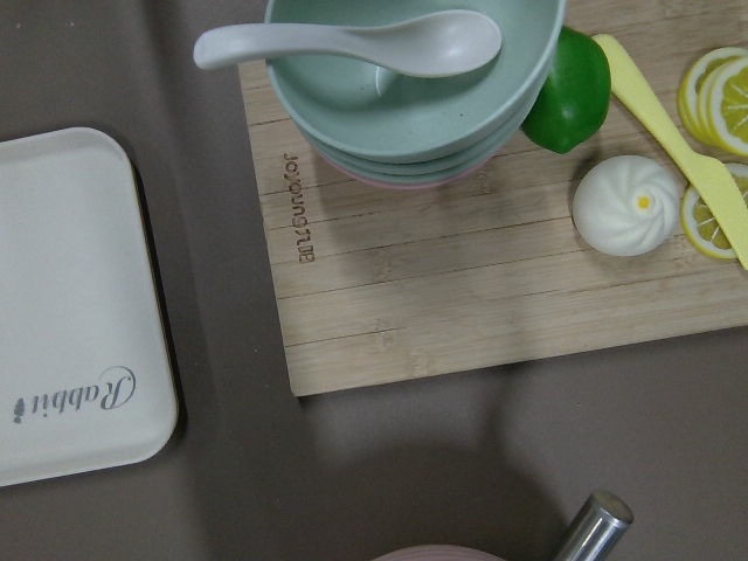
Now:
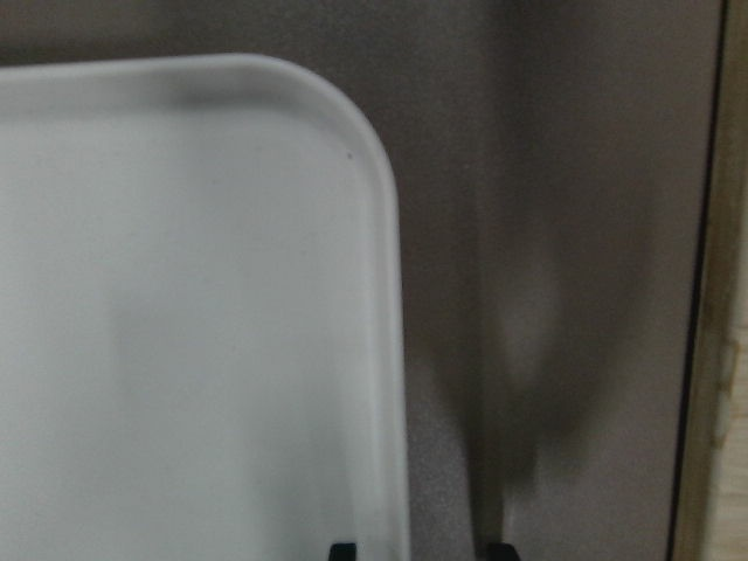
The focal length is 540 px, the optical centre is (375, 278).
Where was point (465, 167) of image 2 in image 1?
[165, 157]
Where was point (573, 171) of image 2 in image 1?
[205, 153]
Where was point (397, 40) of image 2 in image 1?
[134, 116]
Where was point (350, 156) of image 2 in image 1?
[122, 159]
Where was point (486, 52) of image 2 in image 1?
[166, 116]
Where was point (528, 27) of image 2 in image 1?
[179, 105]
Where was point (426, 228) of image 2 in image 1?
[154, 182]
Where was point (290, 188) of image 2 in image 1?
[102, 174]
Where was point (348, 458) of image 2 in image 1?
[137, 281]
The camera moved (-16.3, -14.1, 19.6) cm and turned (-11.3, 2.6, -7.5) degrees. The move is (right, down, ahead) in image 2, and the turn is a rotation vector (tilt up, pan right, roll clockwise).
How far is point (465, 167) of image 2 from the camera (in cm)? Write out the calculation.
Match in image 1: (165, 157)
Lens distortion: small
Corrected for the turn = (165, 157) rotated by (11.3, -2.6, 7.5) degrees = (146, 3)
Disparity in x = 146 - 465 = -319 px
Pixels from centre = 146 - 375 = -229 px
Depth = (focal length * move right - pixels from centre * move ahead) / disparity = (540 * (-16.3) - (-229) * 19.6) / (-319) = (-8802 - (-4488.4)) / (-319) = -4313.6 / (-319) = 13.5 cm
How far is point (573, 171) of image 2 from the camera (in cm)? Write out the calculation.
Match in image 1: (205, 153)
Lens distortion: small
Corrected for the turn = (205, 153) rotated by (11.3, -2.6, 7.5) degrees = (191, 5)
Disparity in x = 191 - 573 = -382 px
Pixels from centre = 191 - 375 = -184 px
Depth = (focal length * move right - pixels from centre * move ahead) / disparity = (540 * (-16.3) - (-184) * 19.6) / (-382) = (-8802 - (-3606.4)) / (-382) = -5195.6 / (-382) = 13.6 cm
